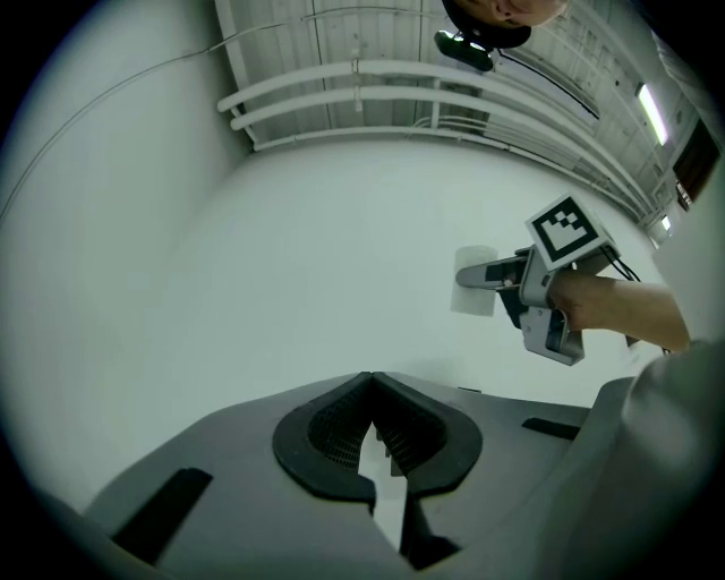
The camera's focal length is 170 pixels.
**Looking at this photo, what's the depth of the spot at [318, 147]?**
94.5cm

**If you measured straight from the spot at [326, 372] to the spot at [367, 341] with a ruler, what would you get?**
11.7cm

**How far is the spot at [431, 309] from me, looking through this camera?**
41.6cm

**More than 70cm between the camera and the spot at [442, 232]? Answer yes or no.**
no

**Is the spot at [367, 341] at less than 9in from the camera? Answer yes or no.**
no

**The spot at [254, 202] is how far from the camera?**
67.9cm

